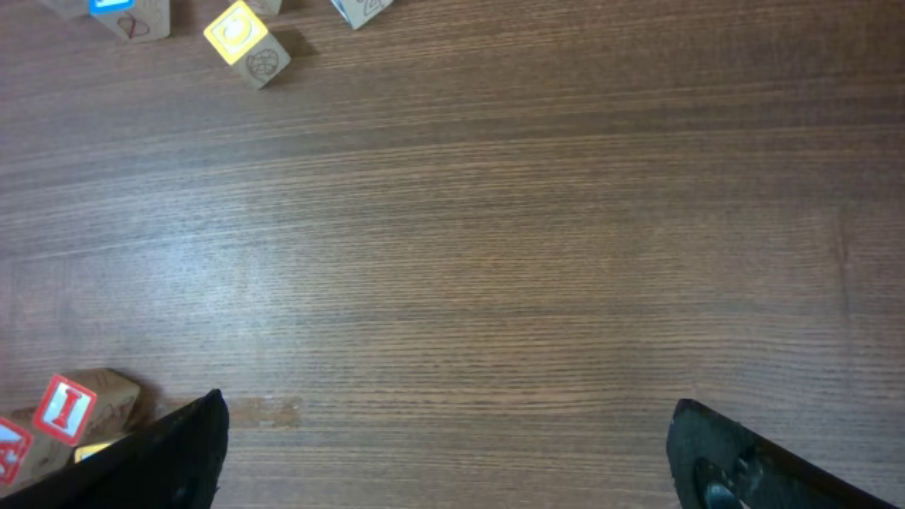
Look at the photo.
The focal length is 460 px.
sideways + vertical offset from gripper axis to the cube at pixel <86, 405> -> The gripper should go 19 cm to the left and 10 cm down.
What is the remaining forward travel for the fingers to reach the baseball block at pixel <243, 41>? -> Around 21 cm forward.
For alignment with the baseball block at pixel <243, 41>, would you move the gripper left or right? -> Should be left.
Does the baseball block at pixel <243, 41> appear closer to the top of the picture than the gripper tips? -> Yes.
